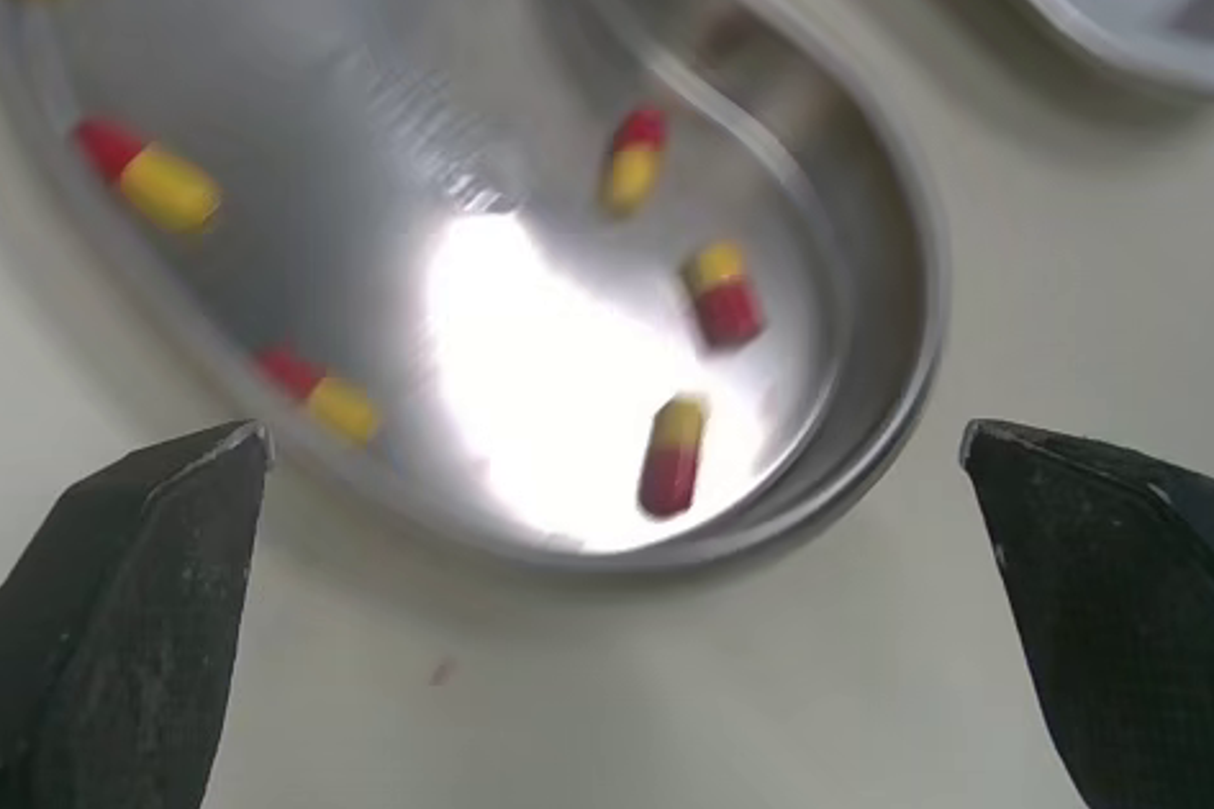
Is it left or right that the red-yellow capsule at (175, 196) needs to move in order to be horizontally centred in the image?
right

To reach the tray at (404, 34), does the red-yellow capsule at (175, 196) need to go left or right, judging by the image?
right

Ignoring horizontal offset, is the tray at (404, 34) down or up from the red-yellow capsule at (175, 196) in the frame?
up

